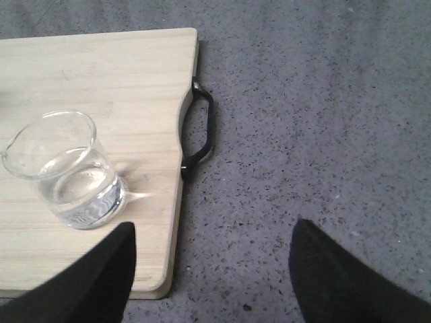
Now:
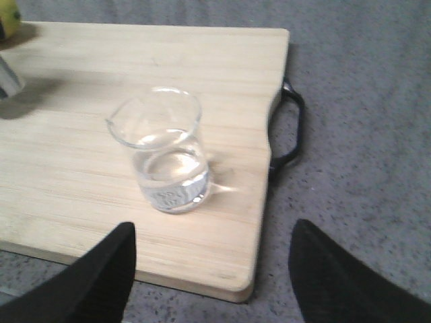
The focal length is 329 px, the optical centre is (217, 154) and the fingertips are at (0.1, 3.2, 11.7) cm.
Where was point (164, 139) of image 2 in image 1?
[67, 160]
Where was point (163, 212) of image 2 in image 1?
[79, 229]
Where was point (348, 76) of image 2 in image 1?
[254, 67]
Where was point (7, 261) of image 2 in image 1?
out of view
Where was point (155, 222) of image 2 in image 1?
[74, 240]
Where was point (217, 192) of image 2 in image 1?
[132, 200]
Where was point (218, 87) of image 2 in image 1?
[130, 94]
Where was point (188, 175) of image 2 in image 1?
[98, 189]
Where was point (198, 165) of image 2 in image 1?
[106, 178]
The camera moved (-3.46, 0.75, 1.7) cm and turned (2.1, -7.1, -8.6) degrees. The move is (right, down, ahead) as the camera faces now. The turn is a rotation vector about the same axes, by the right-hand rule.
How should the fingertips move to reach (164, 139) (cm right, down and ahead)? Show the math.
In image 1: (67, 160)
Lens distortion: small
Corrected for the turn = (67, 160) rotated by (-2.1, 7.1, 8.6) degrees = (114, 153)
Disparity in x = 114 - 164 = -50 px
Pixels from centre = 114 - 217 = -103 px
Depth = (focal length * move right - pixels from centre * move ahead) / disparity = (329 * (-3.46) - (-103) * 1.7) / (-50) = (-1138.34 - (-175.1)) / (-50) = -963.24 / (-50) = 19.3 cm
Right of the camera = (x - centre x) * depth / focal length = (164 - 217) * 19.3 / 329 = -3.1 cm
Down from the camera = (y - centre y) * depth / focal length = (139 - 154) * 19.3 / 329 = -0.9 cm
From the fingertips = (right, down, depth) - fingertips = (-3.1, -0.9, 19.3) - (0.1, 3.2, 11.7) = (-3.2, -4.1, 7.6) cm
Would closing now pinch that exact spot? no
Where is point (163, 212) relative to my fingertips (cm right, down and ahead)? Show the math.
In image 1: (79, 229)
Lens distortion: small
Corrected for the turn = (79, 229) rotated by (-2.1, 7.1, 8.6) degrees = (114, 220)
Disparity in x = 114 - 163 = -49 px
Pixels from centre = 114 - 217 = -103 px
Depth = (focal length * move right - pixels from centre * move ahead) / disparity = (329 * (-3.46) - (-103) * 1.7) / (-49) = (-1138.34 - (-175.1)) / (-49) = -963.24 / (-49) = 19.7 cm
Right of the camera = (x - centre x) * depth / focal length = (163 - 217) * 19.7 / 329 = -3.2 cm
Down from the camera = (y - centre y) * depth / focal length = (212 - 154) * 19.7 / 329 = 3.5 cm
From the fingertips = (right, down, depth) - fingertips = (-3.2, 3.5, 19.7) - (0.1, 3.2, 11.7) = (-3.3, 0.3, 8.0) cm
Would closing now pinch that exact spot? no
